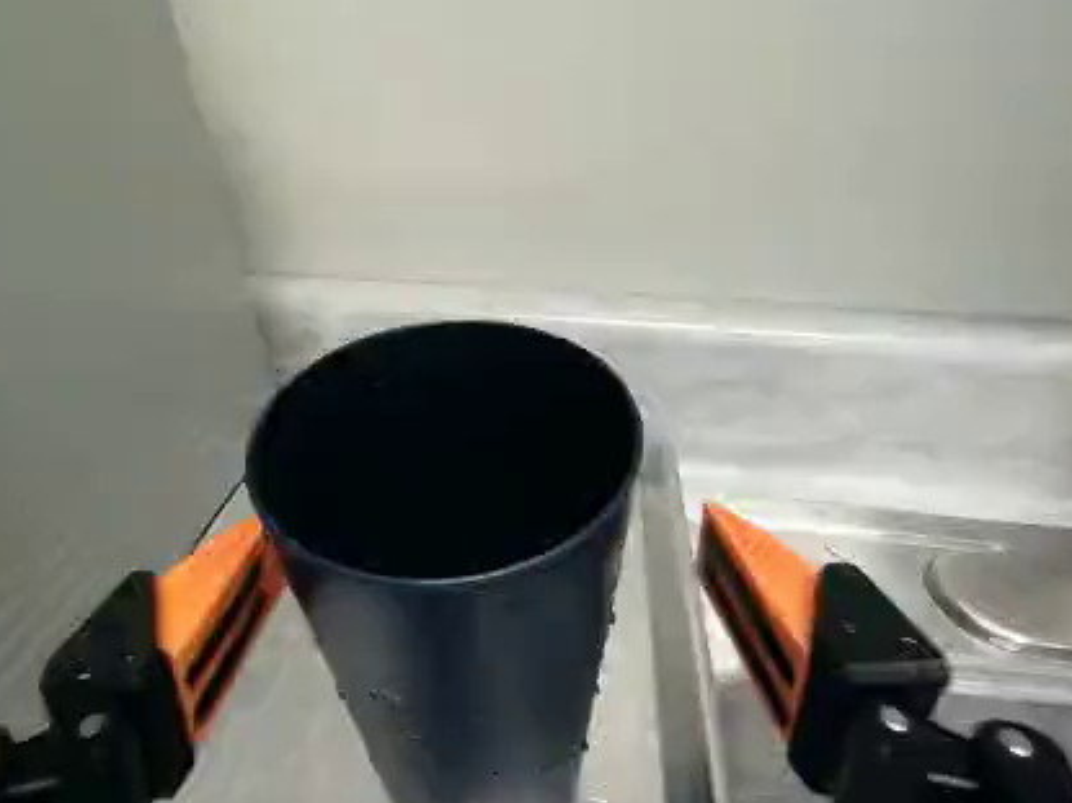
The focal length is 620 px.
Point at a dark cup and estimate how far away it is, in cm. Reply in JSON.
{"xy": [443, 471], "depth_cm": 19.0}
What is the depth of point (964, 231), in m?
0.303
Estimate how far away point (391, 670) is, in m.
0.127
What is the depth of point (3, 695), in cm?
19.9
